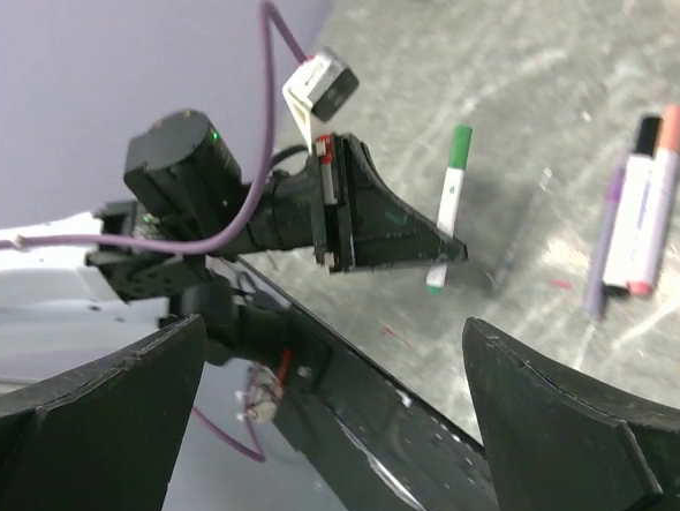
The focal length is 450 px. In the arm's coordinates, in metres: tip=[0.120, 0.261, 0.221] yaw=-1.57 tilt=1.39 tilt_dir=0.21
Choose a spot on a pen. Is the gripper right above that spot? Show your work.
Pen: pixel (594, 302)
Spot straight below the gripper: (605, 397)
Error right in the picture: about 0.008 m, ignoring height (the point only appears left of the landing spot because of the viewpoint)
Error up in the picture: about 0.059 m
Picture right, in the arm's axes = (cos(yaw), sin(yaw)) = (cos(-1.57), sin(-1.57)) = (0.001, -1.000)
Picture up, in the arm's axes = (-sin(yaw), cos(yaw)) = (1.000, 0.001)
Move = error right * picture right + error up * picture up = 0.008 * (0.001, -1.000) + 0.059 * (1.000, 0.001) = (0.059, -0.008) m
Target = tip + move = (0.120, 0.261) + (0.059, -0.008) = (0.179, 0.253) m
Length of the move = sqrt(0.059^2 + (-0.008)^2) = 0.060 m
Lined up (within 0.02 m)? 0.060 >= 0.02, so no
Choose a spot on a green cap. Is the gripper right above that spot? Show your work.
Green cap: pixel (462, 133)
Spot straight below the gripper: (605, 397)
Error right in the picture: about -0.026 m
Error up in the picture: about 0.177 m
Picture right, in the arm's axes = (cos(yaw), sin(yaw)) = (cos(-1.57), sin(-1.57)) = (0.001, -1.000)
Picture up, in the arm's axes = (-sin(yaw), cos(yaw)) = (1.000, 0.001)
Move = error right * picture right + error up * picture up = -0.026 * (0.001, -1.000) + 0.177 * (1.000, 0.001) = (0.177, 0.026) m
Target = tip + move = (0.120, 0.261) + (0.177, 0.026) = (0.297, 0.287) m
Length of the move = sqrt(0.177^2 + 0.026^2) = 0.179 m
Lined up (within 0.02 m)? 0.179 >= 0.02, so no
